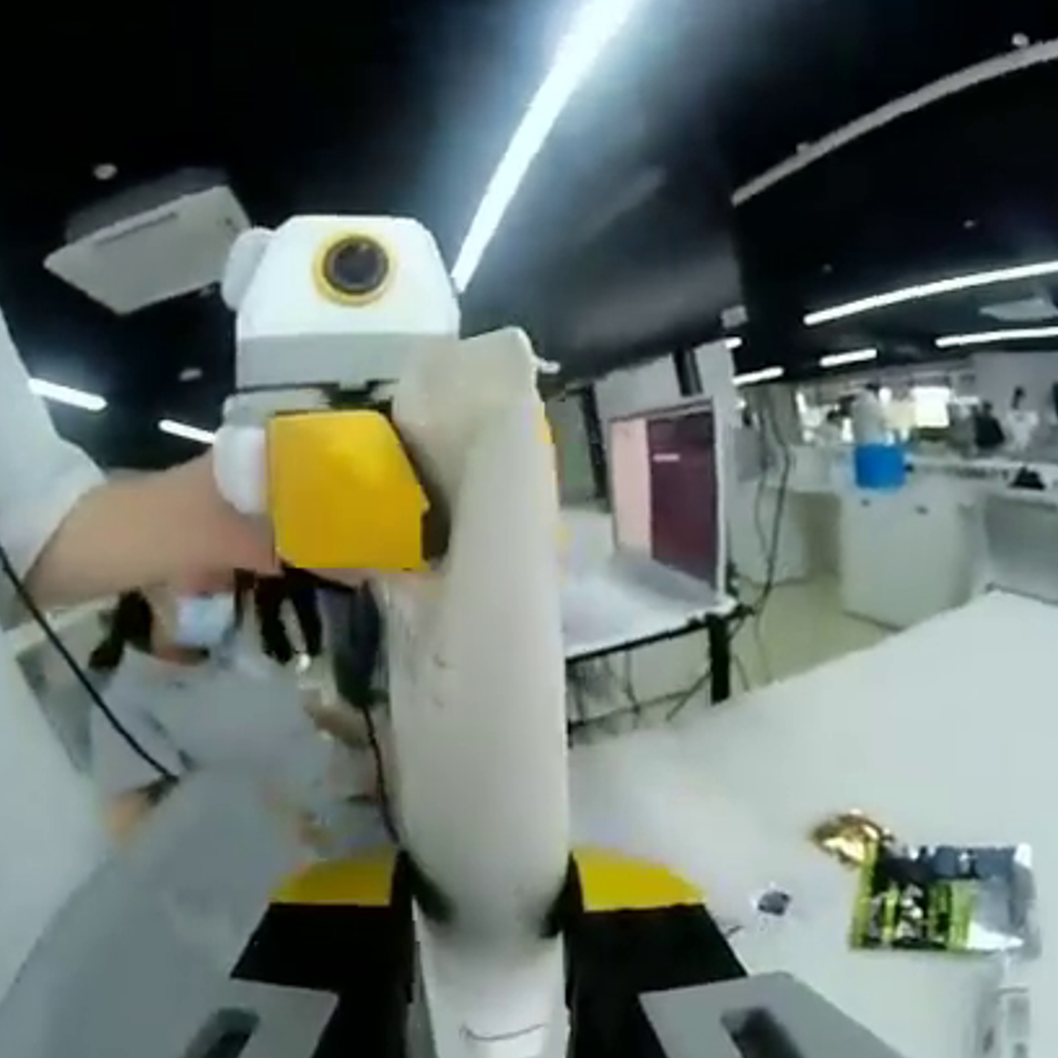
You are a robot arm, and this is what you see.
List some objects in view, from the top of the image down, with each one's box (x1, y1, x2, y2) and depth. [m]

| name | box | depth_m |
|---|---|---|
| blue bucket | [853, 443, 908, 490] | 2.356 |
| gold foil wrapper | [809, 809, 895, 869] | 0.360 |

